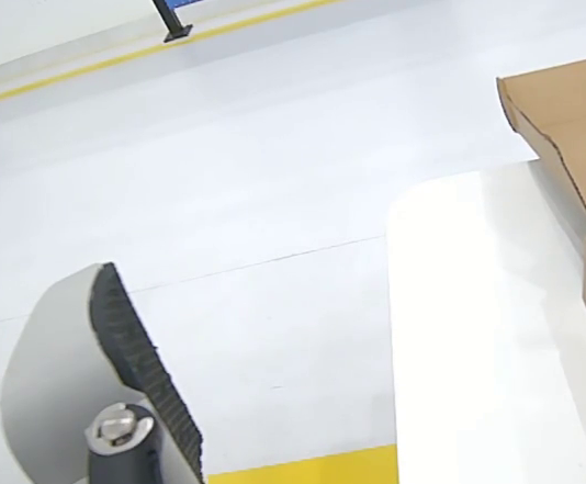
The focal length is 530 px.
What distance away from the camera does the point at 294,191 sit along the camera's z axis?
66.61 inches

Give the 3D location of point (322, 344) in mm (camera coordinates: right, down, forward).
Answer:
(68, 242, 1246)

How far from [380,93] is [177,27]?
1.467 metres

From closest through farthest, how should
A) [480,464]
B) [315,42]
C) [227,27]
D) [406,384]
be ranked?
[480,464] < [406,384] < [315,42] < [227,27]

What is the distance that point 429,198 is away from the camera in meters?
0.483

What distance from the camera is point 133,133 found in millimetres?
2305

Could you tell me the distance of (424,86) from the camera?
1890 mm

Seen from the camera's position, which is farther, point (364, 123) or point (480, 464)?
point (364, 123)

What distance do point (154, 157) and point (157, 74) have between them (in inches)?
28.79

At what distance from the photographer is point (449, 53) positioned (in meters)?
2.015

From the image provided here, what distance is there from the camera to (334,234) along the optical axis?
149.8 centimetres

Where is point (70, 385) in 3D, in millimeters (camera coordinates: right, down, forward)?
(-39, 25, 98)

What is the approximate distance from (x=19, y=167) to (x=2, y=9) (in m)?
1.053

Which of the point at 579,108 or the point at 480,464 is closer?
the point at 480,464

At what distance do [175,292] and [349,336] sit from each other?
55.5cm

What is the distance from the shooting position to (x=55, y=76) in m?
3.041

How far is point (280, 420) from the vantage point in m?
1.140

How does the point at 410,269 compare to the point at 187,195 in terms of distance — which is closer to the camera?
the point at 410,269

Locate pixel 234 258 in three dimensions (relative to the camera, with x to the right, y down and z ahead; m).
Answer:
(-0.163, 0.049, 1.561)

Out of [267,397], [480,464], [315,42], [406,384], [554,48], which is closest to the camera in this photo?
[480,464]

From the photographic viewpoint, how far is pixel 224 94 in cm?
231.1

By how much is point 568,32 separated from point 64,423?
2216 millimetres

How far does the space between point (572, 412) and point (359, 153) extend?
1.487 m
